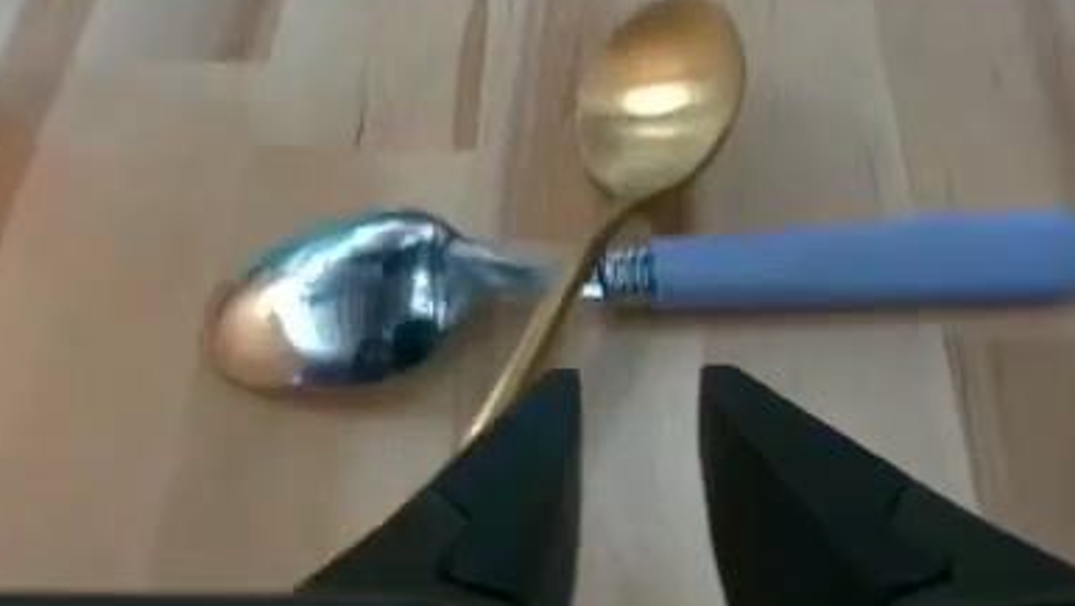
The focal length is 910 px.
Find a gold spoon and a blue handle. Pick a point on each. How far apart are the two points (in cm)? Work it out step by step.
Gold spoon: pixel (657, 101), depth ~ 17.4 cm
Blue handle: pixel (1017, 258), depth ~ 16.4 cm
Difference across the image ~ 7.1 cm
Depth difference = 17.4 - 16.4 = 1.0 cm
Total distance = sqrt(difference across the image**2 + depth difference**2) = sqrt(7.1**2 + 1.0**2) = 7.2 cm
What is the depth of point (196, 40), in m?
0.20
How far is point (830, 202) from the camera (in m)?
0.18
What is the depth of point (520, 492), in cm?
7.1
